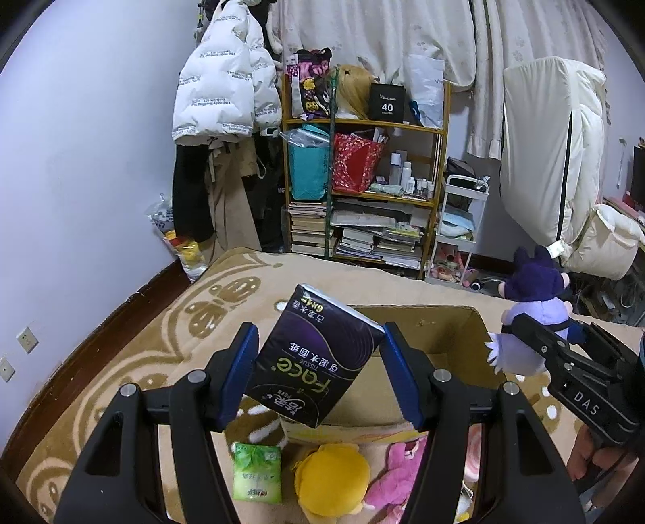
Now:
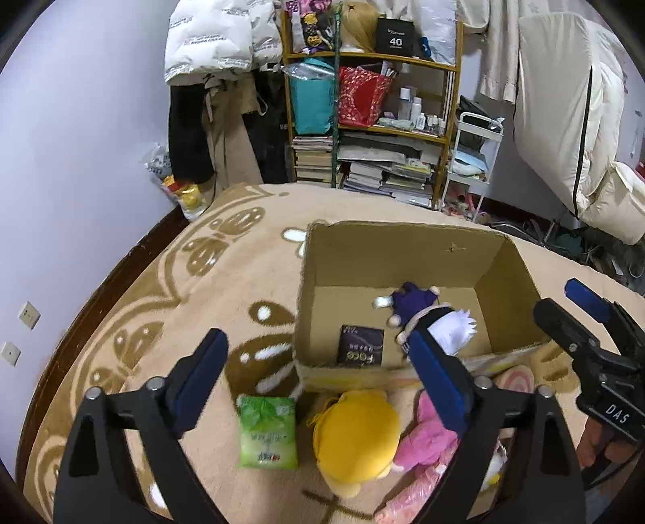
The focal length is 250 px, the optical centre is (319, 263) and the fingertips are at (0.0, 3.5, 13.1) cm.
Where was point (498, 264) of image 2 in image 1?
[465, 333]
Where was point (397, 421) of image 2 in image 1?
[368, 469]
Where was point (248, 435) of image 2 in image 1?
[240, 474]
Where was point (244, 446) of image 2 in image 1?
[236, 482]
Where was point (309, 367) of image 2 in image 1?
[291, 423]
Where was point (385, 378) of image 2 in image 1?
[358, 433]
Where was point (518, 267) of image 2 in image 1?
[483, 335]
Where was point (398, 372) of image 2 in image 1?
[369, 429]
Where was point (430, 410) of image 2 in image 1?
[398, 457]
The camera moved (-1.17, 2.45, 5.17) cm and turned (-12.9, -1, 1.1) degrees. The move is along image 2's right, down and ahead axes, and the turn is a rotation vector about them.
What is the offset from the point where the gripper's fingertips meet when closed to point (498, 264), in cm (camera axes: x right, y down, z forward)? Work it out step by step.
Same point in image 1: (465, 333)
Lens distortion: too large to triangulate
Depth by eye ≈ 25.9 cm
Right of the camera ≈ 22.9 cm
Down from the camera ≈ 0.1 cm
From the fingertips = (right, down, depth) − fingertips = (22.9, 0.1, 25.9) − (0.0, 3.5, 13.1) = (22.9, -3.4, 12.8) cm
If I closed now, would that point be between the fingertips? no
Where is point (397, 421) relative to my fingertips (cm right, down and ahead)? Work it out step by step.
Same point in image 1: (368, 469)
Lens distortion: too large to triangulate
Depth by eye ≈ 18.1 cm
Right of the camera ≈ 7.0 cm
Down from the camera ≈ 14.0 cm
From the fingertips = (right, down, depth) − fingertips = (7.0, 14.0, 18.1) − (0.0, 3.5, 13.1) = (7.0, 10.5, 5.0) cm
If I closed now, would that point be between the fingertips? no
